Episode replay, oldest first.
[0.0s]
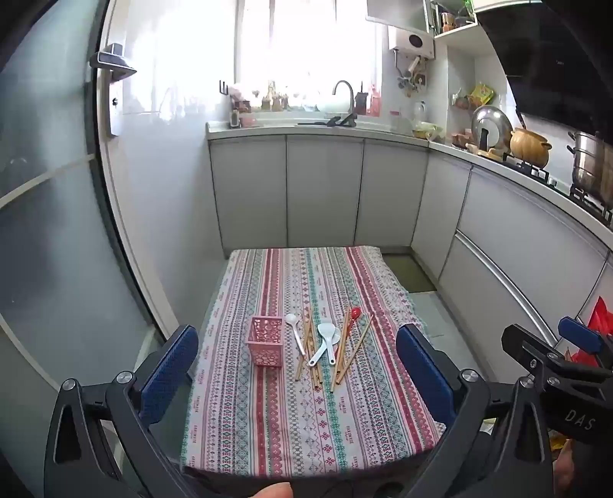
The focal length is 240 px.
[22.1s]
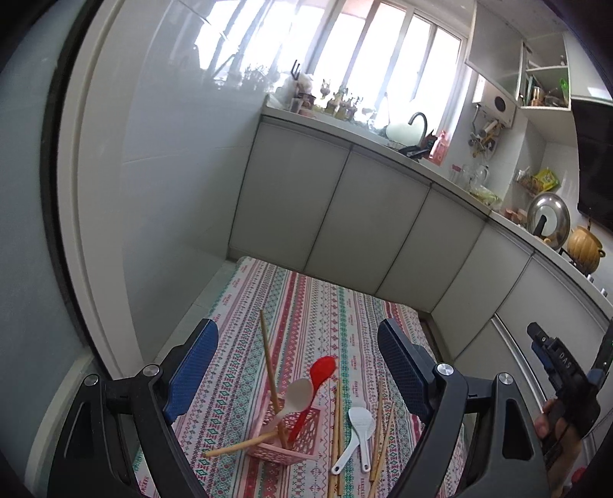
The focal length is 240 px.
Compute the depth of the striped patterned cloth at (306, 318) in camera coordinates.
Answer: 56.0cm
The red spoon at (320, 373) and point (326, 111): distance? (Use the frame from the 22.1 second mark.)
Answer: 152.9cm
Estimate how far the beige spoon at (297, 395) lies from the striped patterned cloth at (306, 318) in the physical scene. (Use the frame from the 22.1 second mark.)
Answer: 31.5cm
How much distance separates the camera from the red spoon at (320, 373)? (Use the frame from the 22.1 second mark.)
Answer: 24.0cm
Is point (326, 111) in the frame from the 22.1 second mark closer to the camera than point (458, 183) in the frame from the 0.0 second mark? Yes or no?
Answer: No
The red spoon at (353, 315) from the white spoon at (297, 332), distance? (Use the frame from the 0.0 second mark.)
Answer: 16.9cm
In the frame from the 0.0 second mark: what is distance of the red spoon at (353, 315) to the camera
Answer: 64.6cm
